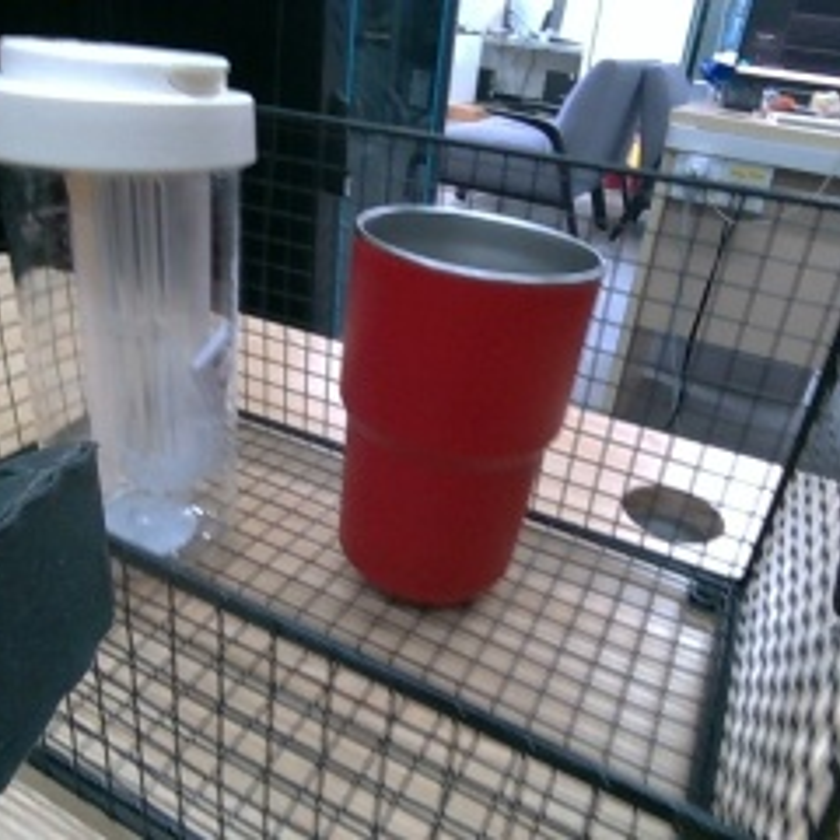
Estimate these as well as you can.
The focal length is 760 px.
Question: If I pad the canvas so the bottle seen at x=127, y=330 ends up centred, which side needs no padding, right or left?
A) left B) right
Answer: B) right

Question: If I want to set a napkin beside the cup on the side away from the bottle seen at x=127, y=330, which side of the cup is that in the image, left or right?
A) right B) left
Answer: A) right

